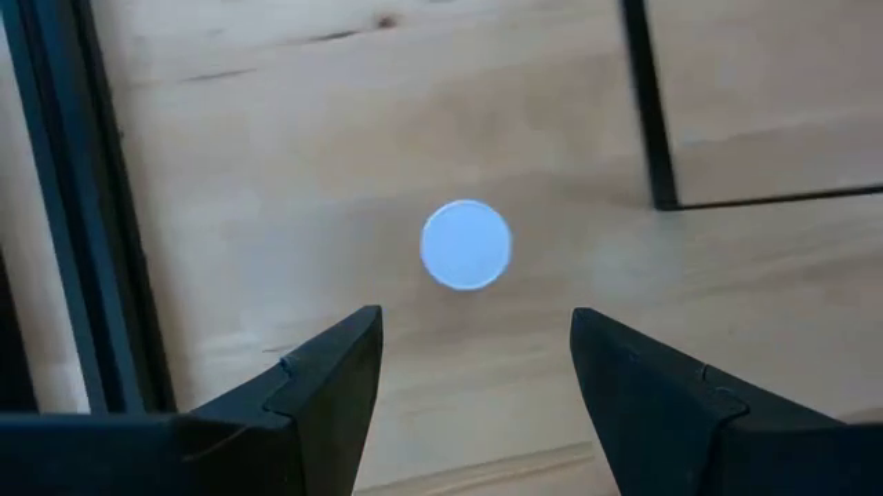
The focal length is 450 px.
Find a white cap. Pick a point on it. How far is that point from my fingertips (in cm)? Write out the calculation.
Where the fingertips would meet: pixel (485, 329), depth ≈ 11.0 cm
White cap: pixel (467, 236), depth ≈ 13.2 cm
Ahead = object depth - fingertip depth = 13.2 - 11.0 = 2.2 cm
Right of the fingertips ≈ -0.4 cm
Down from the fingertips ≈ -2.4 cm
Straight-line distance = √(ahead² + right² + down²) = √(2.2² + (-0.4)² + (-2.4)²) = 3.3 cm
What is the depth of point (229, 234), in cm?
19.1
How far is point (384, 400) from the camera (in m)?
0.198
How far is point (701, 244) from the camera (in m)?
0.201
